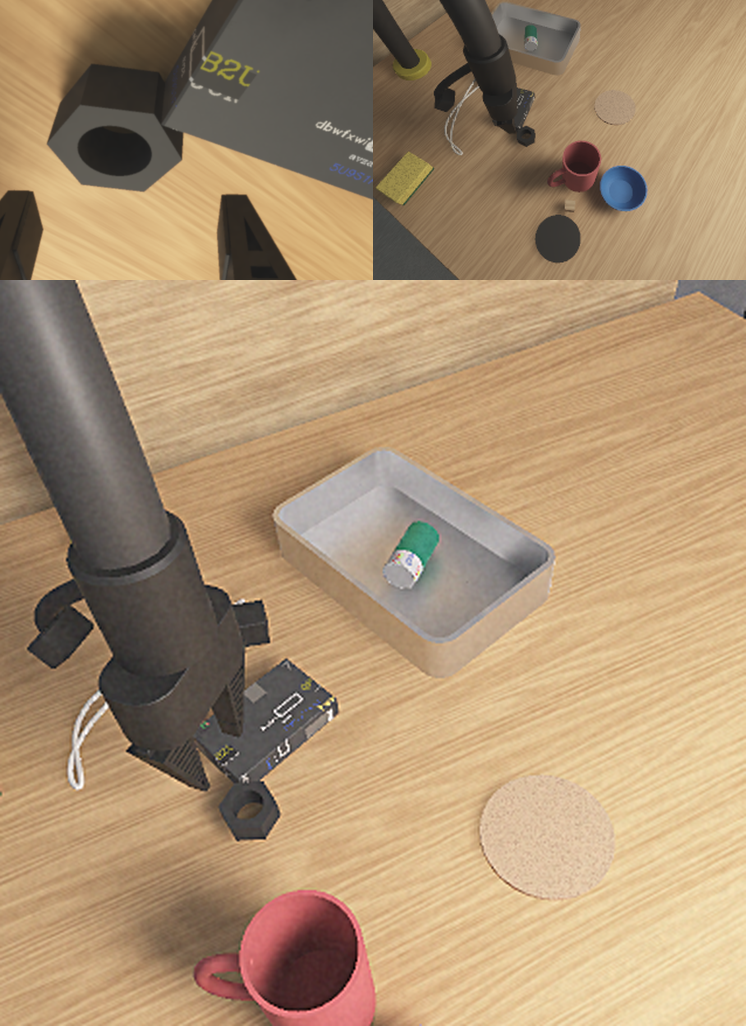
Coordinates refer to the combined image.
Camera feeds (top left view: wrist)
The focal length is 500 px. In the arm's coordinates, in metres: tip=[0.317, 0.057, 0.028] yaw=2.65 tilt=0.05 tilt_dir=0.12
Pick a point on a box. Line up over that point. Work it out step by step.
Box: at (350, 74)
Where the gripper would land: (150, 60)
Error right in the picture ≈ 0.056 m
Error up in the picture ≈ 0.015 m (as if seen from straight overhead; perspective puts the point's pixel below the landing spot)
Picture right, in the arm's axes = (cos(yaw), sin(yaw)) = (cos(2.65), sin(2.65)) = (-0.882, 0.472)
Picture up, in the arm's axes = (-sin(yaw), cos(yaw)) = (-0.472, -0.882)
Move = error right · picture right + error up · picture up = 0.056 · (-0.882, 0.472) + 0.015 · (-0.472, -0.882) = (-0.056, 0.013) m
Target = tip + move = (0.317, 0.057) + (-0.056, 0.013) = (0.261, 0.070) m
Distance to move = √((-0.056)² + 0.013²) = 0.057 m
Lined up before the move (within 0.02 m)? 0.057 ≥ 0.02, so no
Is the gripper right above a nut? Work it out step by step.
Nut: at (108, 147)
Where the gripper would land: (150, 60)
Error right in the picture ≈ -0.016 m
Error up in the picture ≈ -0.034 m
Picture right, in the arm's axes = (cos(yaw), sin(yaw)) = (cos(2.65), sin(2.65)) = (-0.882, 0.472)
Picture up, in the arm's axes = (-sin(yaw), cos(yaw)) = (-0.472, -0.882)
Move = error right · picture right + error up · picture up = -0.016 · (-0.882, 0.472) + (-0.034) · (-0.472, -0.882) = (0.030, 0.022) m
Target = tip + move = (0.317, 0.057) + (0.030, 0.022) = (0.347, 0.079) m
Distance to move = √(0.030² + 0.022²) = 0.037 m
Lined up (within 0.02 m)? 0.037 ≥ 0.02, so no
